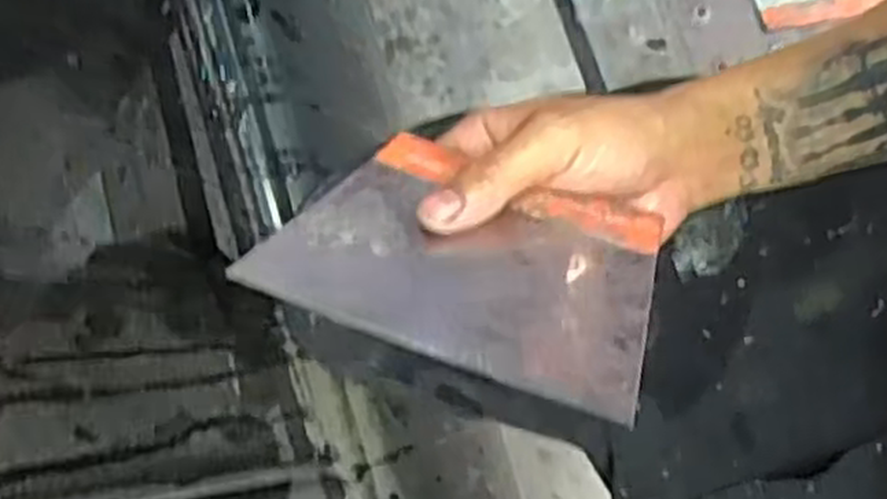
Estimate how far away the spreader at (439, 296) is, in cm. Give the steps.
Edges: (233, 265), (636, 414)
Physical size ≈ 15.8 cm
Size in the image = √((636 − 233)² + (414 − 265)²) = 430 px
Focal length ≈ 970 px
Depth = focal length × physical size ÷ size in the image = 970 × 15.8 ÷ 430 = 35.6 cm
